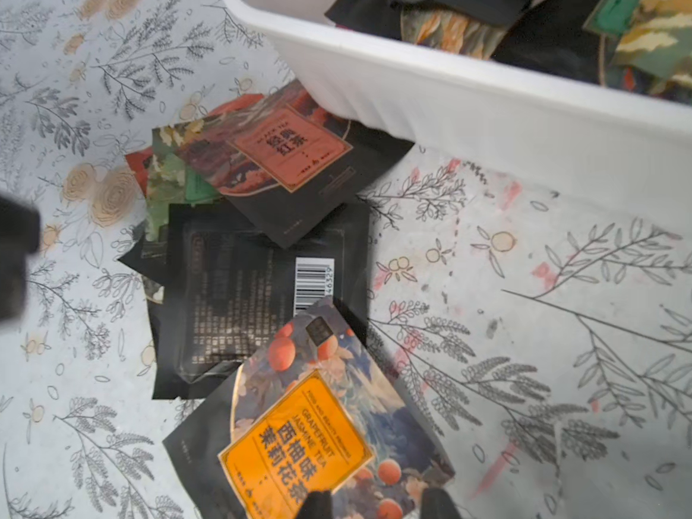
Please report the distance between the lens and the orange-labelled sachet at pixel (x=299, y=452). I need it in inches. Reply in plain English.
Along the camera's viewing axis, the orange-labelled sachet at pixel (x=299, y=452) is 5.7 in out.

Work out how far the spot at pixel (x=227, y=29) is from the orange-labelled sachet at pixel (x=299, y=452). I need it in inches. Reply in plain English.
As the crow flies, the spot at pixel (x=227, y=29) to the orange-labelled sachet at pixel (x=299, y=452) is 9.9 in.

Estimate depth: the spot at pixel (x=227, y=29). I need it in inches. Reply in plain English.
The z-distance from the camera to the spot at pixel (x=227, y=29) is 10.9 in.

